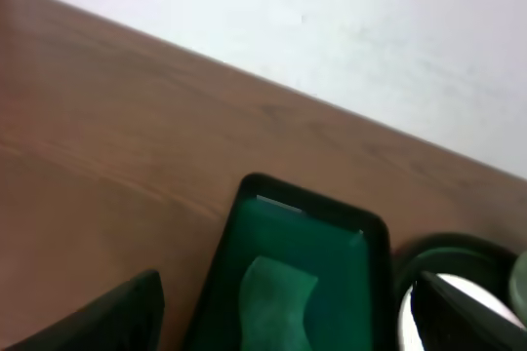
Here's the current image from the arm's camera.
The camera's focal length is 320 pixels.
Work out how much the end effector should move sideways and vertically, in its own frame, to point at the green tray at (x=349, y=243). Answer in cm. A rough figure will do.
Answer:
Right by 8 centimetres, then down by 18 centimetres.
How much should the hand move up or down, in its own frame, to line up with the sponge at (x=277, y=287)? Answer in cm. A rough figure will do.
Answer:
Down by 16 centimetres.
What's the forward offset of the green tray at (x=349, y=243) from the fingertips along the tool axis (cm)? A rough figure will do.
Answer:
25 centimetres.
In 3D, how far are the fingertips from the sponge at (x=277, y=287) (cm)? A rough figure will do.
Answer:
22 centimetres.
